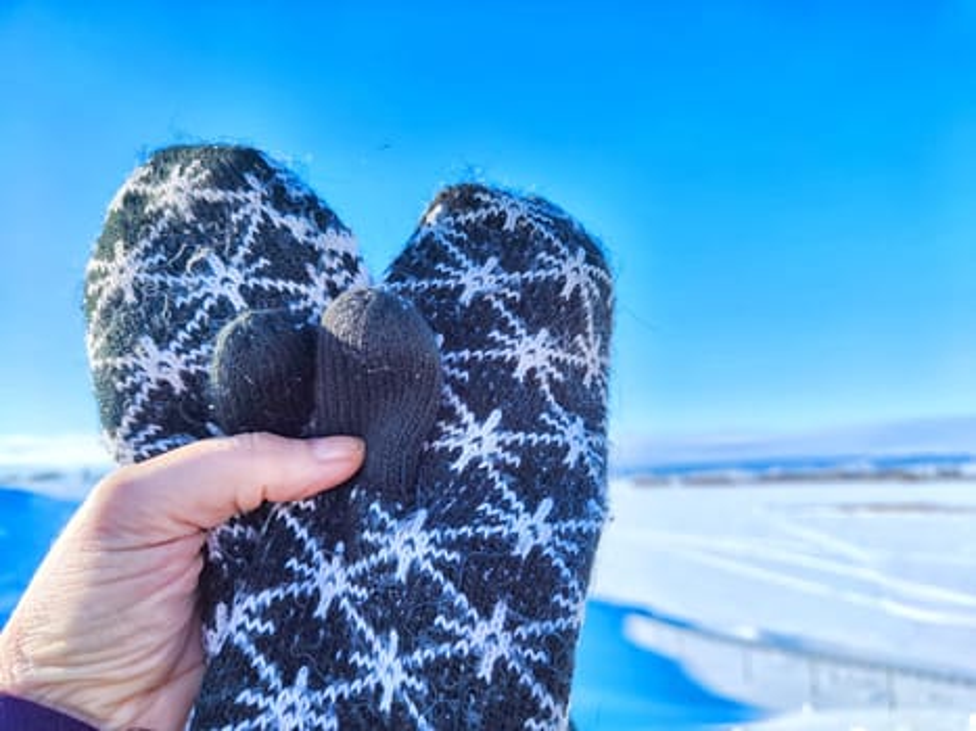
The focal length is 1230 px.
Prompt: Tell me the distance between the camera and the dark gray mitten @ (195, 293). [metres]
Response: 0.468

Prompt: If I drew a straight line from the dark gray mitten @ (195, 293) to the point at (283, 224), how long would it be? [metres]
Response: 0.043

Prompt: What is the distance between the camera and the point at (375, 546)? [metres]
Response: 0.419

Prompt: How far is the point at (283, 224) from where the picture was taken? [metres]
Response: 0.479

Prompt: Work out how far the point at (241, 460) is from the camera's viewpoint. [metres]
Response: 0.397

